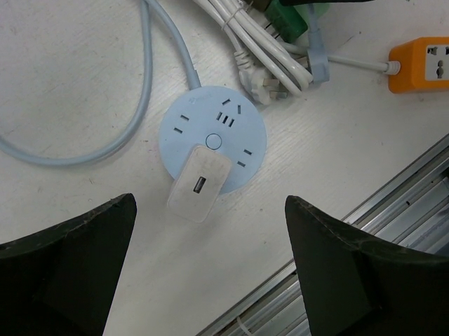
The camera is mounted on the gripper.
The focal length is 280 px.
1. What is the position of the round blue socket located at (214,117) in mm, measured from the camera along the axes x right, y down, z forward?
(-4, -49, 250)
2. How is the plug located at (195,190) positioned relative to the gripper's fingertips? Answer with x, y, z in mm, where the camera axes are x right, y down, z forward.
(-12, -2, 52)
